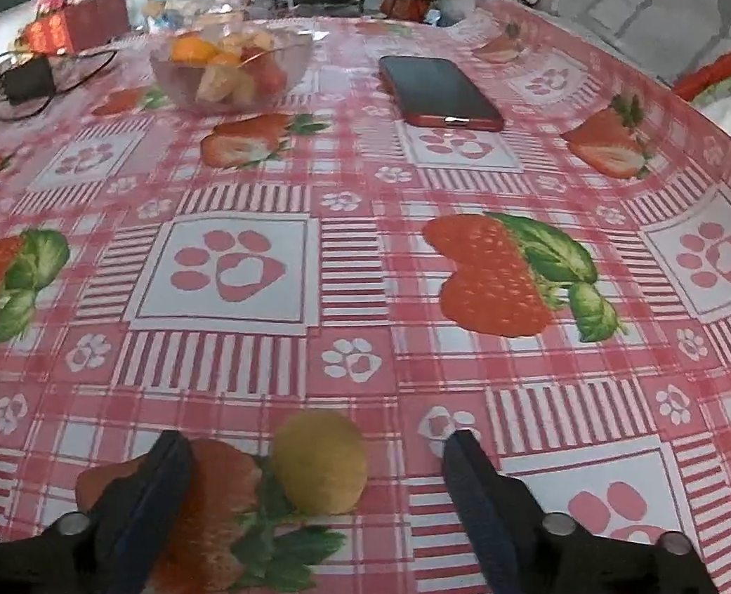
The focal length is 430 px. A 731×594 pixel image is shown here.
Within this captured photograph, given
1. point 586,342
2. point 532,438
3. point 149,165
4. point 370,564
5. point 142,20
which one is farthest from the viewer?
point 142,20

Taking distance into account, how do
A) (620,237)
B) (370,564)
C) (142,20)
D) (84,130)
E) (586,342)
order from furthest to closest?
(142,20) > (84,130) > (620,237) > (586,342) > (370,564)

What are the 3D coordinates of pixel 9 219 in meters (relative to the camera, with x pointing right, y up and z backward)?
(-0.215, 0.053, -0.196)

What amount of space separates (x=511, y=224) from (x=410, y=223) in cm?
5.3

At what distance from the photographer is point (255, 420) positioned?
0.126 metres

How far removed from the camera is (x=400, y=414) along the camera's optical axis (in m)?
0.132

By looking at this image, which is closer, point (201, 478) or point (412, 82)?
point (201, 478)

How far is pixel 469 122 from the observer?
0.282 metres

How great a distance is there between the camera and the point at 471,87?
328mm

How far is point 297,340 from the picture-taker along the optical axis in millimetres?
148

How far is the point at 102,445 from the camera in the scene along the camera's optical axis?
0.368 feet

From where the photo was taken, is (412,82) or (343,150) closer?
(343,150)

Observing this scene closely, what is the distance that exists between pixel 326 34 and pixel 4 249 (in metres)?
0.462

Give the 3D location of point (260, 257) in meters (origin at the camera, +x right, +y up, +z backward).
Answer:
(-0.044, 0.017, -0.177)

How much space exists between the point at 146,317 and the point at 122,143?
182mm

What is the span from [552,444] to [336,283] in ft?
0.326

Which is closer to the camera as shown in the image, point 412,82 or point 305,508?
point 305,508

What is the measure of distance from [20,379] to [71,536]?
104mm

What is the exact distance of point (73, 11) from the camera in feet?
5.295

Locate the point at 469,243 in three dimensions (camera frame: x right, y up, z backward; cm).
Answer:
(4.7, 2.4, -19.2)

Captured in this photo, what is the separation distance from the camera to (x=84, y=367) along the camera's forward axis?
0.432ft

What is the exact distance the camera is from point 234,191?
0.212 metres

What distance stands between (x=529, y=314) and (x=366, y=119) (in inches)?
7.37
